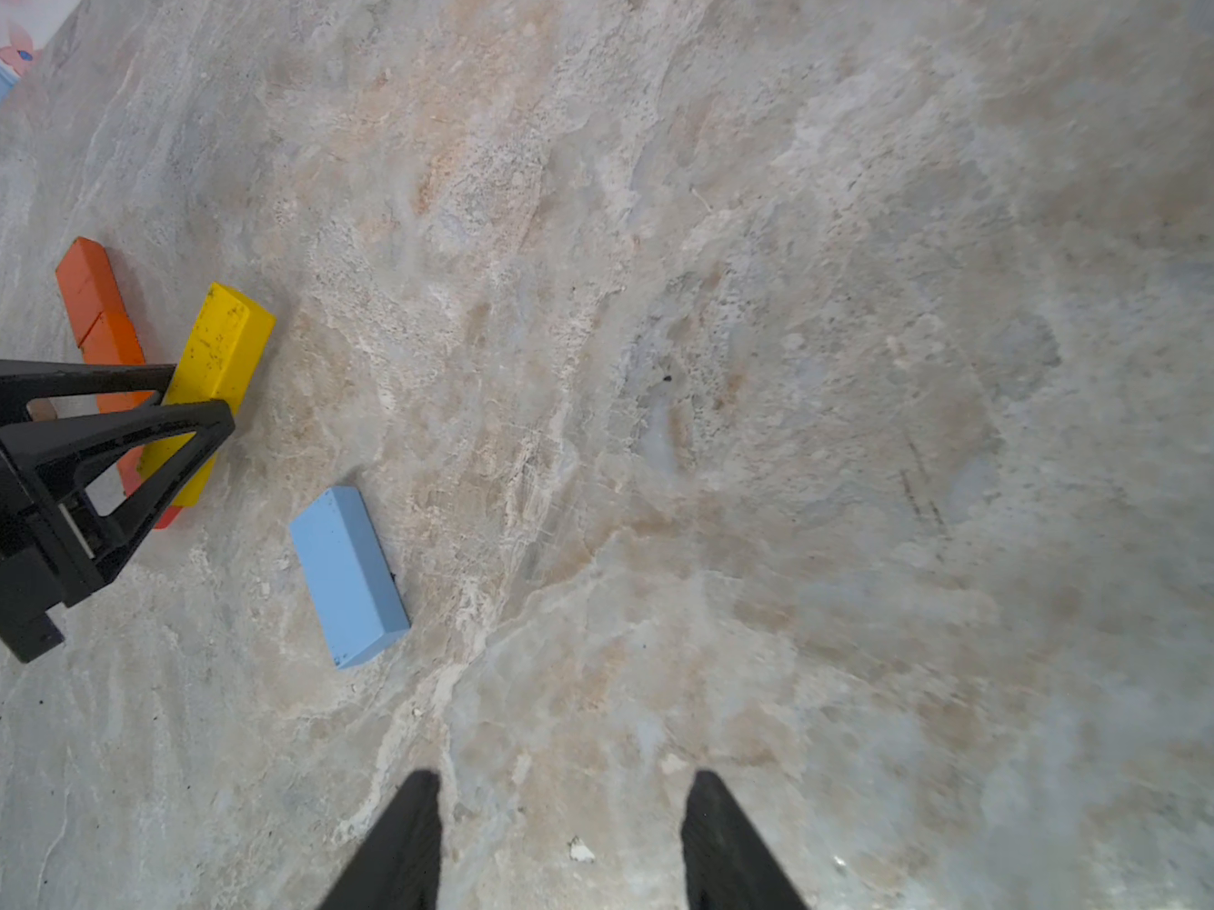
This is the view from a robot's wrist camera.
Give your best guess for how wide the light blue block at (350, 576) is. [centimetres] 3.3 centimetres.
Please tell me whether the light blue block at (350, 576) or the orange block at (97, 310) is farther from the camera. The orange block.
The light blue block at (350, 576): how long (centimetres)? 6.3 centimetres.
